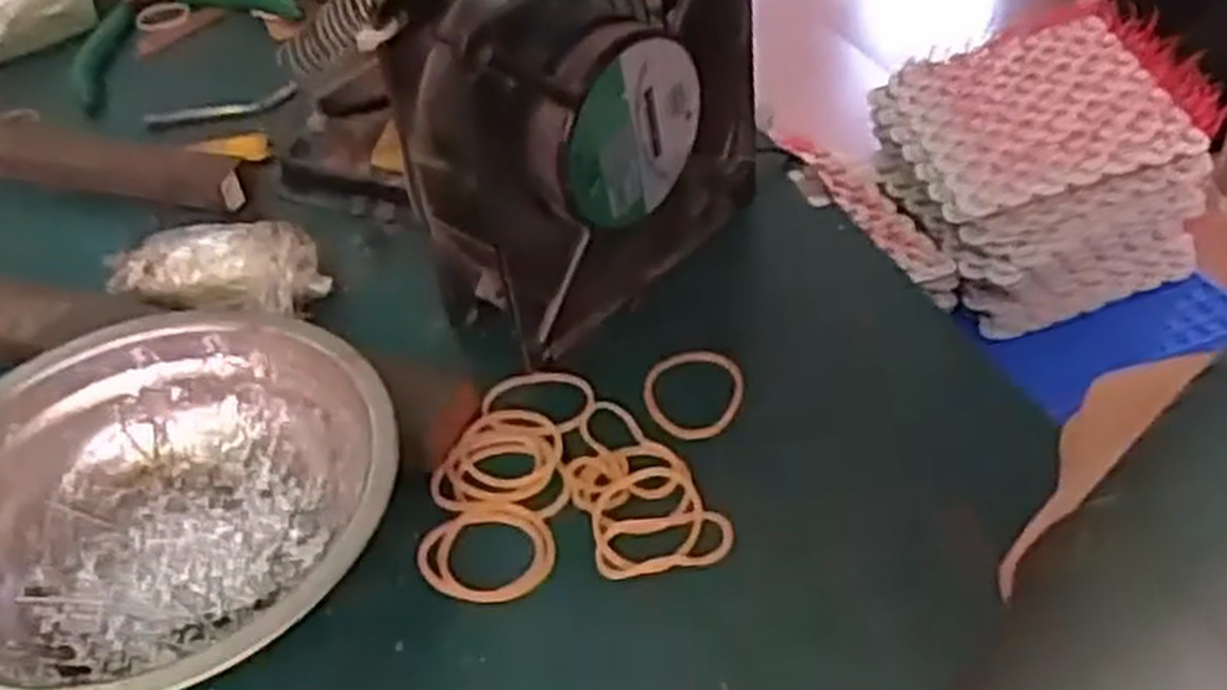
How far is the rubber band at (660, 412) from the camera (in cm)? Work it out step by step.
Endpoints: (641, 394), (744, 394)
Real span ≈ 3.2 cm
Apparent span = 744 − 641 = 103 px
Focal length ≈ 1100 px
Depth = focal length × real span ÷ apparent span = 1100 × 3.2 ÷ 103 = 34.2 cm
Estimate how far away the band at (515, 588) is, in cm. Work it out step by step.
Endpoints: (416, 553), (556, 553)
Real span ≈ 3.8 cm
Apparent span = 556 − 416 = 140 px
Depth = focal length × real span ÷ apparent span = 1100 × 3.8 ÷ 140 = 29.9 cm
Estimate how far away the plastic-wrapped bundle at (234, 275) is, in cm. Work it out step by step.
Endpoints: (106, 259), (333, 278)
Real span ≈ 8.0 cm
Apparent span = √((333 − 106)² + (278 − 259)²) = 228 px
Depth = focal length × real span ÷ apparent span = 1100 × 8.0 ÷ 228 = 38.6 cm
